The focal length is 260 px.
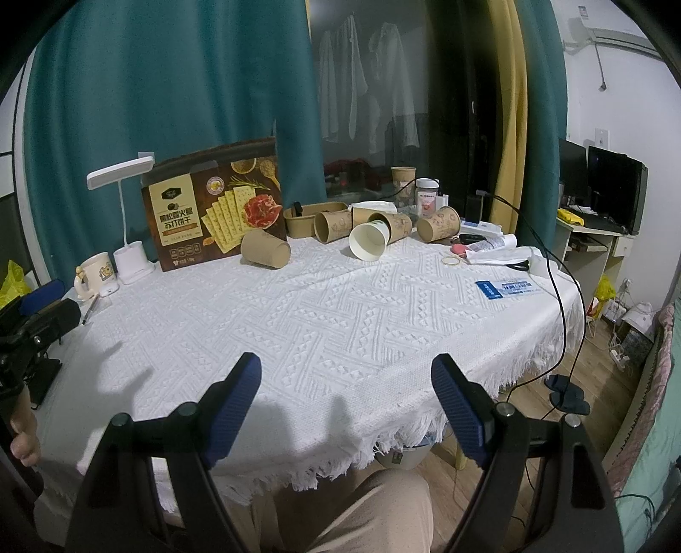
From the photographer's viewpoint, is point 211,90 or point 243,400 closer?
point 243,400

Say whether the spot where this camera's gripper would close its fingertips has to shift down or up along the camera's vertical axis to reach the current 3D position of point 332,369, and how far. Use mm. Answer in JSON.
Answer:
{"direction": "down", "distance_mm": 56}

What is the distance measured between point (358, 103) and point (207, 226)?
876 millimetres

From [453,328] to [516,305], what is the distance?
0.418 feet

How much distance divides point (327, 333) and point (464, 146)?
111.9 centimetres

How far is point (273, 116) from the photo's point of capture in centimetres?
55.1

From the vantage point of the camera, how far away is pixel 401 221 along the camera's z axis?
54.8cm

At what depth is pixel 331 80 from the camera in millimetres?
811

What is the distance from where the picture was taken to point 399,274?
0.45 meters

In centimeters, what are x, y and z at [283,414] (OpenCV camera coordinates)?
(-6.0, 12.7, 22.7)

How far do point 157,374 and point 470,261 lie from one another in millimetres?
544

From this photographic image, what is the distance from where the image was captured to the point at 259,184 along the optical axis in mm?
531

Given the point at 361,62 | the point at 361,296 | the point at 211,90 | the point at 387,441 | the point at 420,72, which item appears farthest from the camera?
the point at 420,72

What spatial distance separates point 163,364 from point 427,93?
1504 millimetres

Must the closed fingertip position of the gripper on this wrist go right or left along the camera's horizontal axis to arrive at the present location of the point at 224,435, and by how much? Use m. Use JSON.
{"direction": "left", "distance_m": 0.041}

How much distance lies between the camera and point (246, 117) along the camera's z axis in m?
0.55

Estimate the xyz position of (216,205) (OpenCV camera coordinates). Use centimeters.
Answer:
(-28.7, -17.8, 51.5)

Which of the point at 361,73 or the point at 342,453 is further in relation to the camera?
the point at 361,73

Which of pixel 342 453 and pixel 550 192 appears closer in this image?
pixel 342 453

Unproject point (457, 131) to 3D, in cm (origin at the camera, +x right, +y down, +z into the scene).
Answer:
(53.2, -72.3, 99.4)

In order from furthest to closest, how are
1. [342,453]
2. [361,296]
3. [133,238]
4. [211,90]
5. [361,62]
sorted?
[361,62]
[133,238]
[211,90]
[361,296]
[342,453]

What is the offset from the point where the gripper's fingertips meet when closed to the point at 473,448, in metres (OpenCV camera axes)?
(0.040, 0.016, -0.066)

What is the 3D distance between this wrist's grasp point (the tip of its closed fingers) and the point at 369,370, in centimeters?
15.7

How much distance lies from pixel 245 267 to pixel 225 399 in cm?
47.8

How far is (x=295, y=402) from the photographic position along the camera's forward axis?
0.24 metres

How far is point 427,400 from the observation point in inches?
9.50

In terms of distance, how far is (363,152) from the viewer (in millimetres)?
1077
